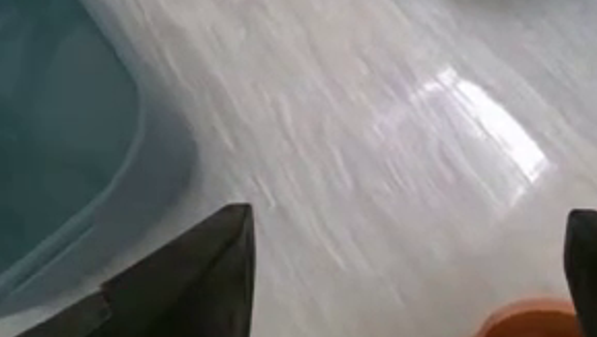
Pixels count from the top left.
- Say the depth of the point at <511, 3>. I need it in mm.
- In this image, the depth of the point at <511, 3> is roughly 291 mm.
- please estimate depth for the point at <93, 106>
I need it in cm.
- The camera is separated from the point at <93, 106> by 32.9 cm.
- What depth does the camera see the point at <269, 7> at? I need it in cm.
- Relative to the camera, the point at <269, 7> sits at a depth of 32.0 cm.
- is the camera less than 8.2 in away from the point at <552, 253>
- No.
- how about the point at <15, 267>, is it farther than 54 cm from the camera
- No.
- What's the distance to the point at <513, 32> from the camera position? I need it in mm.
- The z-distance from the camera to the point at <513, 32> is 288 mm.
